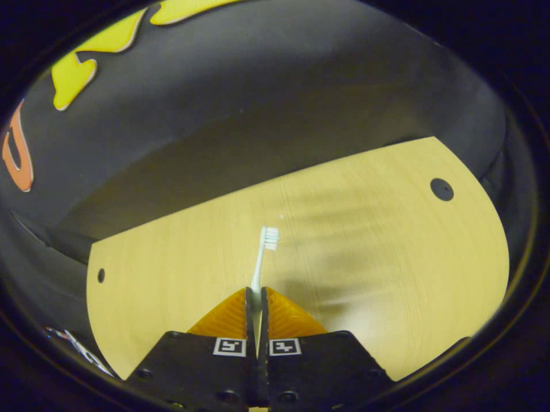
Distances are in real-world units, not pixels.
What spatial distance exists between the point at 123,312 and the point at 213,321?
0.322 meters

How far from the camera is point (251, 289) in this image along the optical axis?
0.136 metres

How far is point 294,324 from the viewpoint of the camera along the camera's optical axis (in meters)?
0.084

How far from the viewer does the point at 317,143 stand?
0.281m

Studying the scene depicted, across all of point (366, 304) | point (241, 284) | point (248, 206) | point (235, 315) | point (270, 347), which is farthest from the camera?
point (248, 206)

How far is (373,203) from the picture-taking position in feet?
0.819

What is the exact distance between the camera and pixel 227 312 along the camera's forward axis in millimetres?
95

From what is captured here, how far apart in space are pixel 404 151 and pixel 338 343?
1.270 ft

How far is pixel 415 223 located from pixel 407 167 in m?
0.128

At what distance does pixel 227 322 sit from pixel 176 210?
11.89 inches

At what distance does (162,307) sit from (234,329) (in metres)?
0.232

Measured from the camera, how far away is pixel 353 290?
188mm

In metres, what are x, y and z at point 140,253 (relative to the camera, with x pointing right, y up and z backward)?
(-0.262, -0.101, -0.290)

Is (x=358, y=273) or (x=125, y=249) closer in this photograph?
(x=358, y=273)

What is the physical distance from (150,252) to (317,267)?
29.3cm

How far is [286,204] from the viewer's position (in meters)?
0.288

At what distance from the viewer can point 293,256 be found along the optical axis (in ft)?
0.774

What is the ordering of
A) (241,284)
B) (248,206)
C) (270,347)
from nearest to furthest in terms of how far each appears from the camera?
(270,347) → (241,284) → (248,206)

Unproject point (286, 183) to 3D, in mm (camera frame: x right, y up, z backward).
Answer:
(19, 43, -314)

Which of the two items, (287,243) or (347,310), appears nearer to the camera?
(347,310)

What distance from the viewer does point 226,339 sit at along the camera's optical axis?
0.061m

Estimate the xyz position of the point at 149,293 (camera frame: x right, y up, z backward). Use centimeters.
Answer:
(-21.0, -16.5, -23.2)
